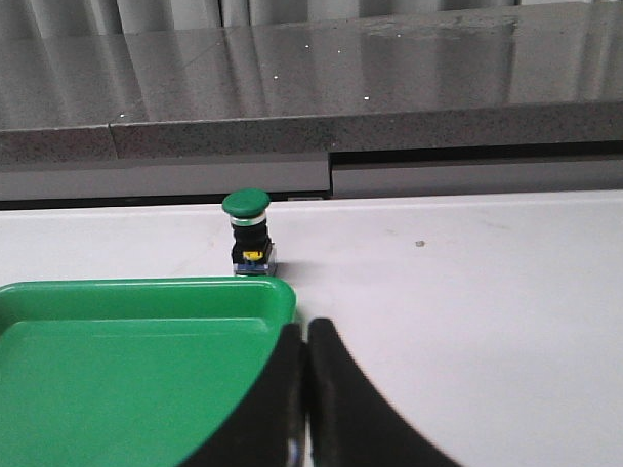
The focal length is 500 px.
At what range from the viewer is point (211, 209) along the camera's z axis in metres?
0.558

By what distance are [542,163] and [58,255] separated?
496mm

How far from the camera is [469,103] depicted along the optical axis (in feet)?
1.610

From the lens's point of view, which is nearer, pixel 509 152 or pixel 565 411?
pixel 565 411

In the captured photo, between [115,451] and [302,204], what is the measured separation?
12.39 inches

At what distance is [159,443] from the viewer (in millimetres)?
302

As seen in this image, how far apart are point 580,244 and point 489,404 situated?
0.207m

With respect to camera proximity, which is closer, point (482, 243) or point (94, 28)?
point (482, 243)

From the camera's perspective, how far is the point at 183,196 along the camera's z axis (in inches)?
22.78

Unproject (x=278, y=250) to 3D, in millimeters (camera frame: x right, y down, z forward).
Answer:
(-32, 16, 477)

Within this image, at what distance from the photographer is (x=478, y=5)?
3.308ft

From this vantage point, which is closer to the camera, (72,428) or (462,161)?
(72,428)

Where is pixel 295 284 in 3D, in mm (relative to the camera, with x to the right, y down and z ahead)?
(-14, 43, 429)

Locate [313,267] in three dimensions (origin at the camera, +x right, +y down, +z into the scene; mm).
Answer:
(1, 30, 448)

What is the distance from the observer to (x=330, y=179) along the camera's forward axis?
0.558 metres

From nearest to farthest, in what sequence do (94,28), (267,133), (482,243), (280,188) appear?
(482,243) → (267,133) → (280,188) → (94,28)

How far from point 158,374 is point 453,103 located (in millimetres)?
361

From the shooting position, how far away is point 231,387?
1.100 ft

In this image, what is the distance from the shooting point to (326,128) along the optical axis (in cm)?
50.2

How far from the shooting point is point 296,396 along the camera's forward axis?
8.2 centimetres

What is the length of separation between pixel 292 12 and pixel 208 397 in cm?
90.1

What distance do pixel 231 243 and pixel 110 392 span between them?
0.626 feet

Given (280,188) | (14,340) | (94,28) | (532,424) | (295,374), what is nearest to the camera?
(295,374)
